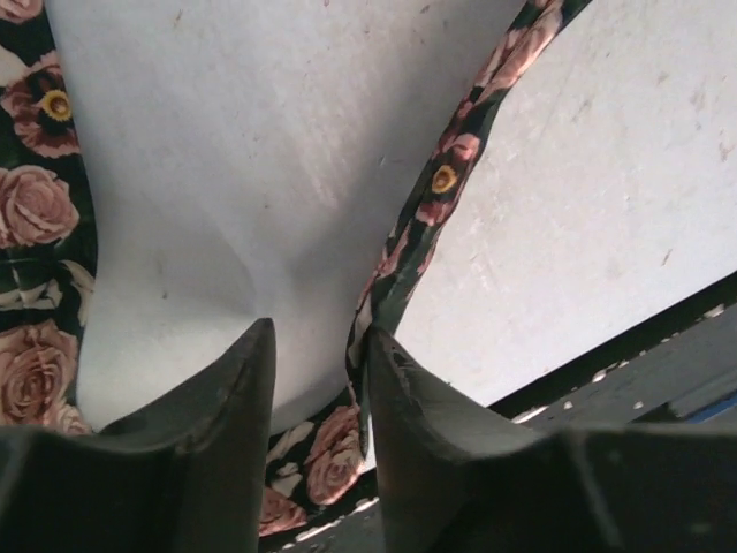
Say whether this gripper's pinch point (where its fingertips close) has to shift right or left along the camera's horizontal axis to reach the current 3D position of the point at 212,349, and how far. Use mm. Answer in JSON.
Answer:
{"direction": "left", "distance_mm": 34}

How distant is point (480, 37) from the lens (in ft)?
0.443

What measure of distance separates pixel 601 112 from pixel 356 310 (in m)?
0.097

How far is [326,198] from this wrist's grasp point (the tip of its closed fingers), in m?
0.041

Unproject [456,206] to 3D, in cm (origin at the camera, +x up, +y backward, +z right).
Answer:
(2.0, -14.5, 2.5)

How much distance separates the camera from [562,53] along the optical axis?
5.68 inches

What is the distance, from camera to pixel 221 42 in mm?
116

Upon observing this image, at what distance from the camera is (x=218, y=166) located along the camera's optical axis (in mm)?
129

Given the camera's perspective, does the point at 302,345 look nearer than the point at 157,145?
No

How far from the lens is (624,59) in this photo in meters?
0.151

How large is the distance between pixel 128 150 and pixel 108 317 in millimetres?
50

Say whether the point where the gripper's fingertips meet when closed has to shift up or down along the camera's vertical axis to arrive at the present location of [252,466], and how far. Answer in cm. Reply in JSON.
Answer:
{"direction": "down", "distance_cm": 2.1}

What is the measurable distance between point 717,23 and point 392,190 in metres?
0.108

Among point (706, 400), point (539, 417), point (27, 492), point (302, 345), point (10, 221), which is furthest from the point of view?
point (706, 400)

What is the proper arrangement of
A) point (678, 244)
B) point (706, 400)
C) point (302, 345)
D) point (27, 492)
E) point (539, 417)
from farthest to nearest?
1. point (706, 400)
2. point (539, 417)
3. point (678, 244)
4. point (302, 345)
5. point (27, 492)

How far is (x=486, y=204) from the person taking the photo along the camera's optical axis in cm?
16.0

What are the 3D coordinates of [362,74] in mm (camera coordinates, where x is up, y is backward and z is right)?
(53, -130, -2)

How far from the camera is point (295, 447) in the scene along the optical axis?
0.165m

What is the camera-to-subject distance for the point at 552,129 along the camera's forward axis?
0.155 m

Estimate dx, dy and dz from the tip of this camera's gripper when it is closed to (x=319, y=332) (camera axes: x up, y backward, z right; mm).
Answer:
(0, -15, -1)

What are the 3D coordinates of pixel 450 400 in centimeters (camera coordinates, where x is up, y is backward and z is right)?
(-2.2, -9.0, 1.5)

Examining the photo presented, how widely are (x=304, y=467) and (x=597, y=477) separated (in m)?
0.139

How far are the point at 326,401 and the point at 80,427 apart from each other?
8.1 centimetres

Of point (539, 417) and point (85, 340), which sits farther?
point (539, 417)

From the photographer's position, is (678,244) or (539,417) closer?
(678,244)

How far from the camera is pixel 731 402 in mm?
248

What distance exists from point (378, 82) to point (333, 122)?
0.62 inches
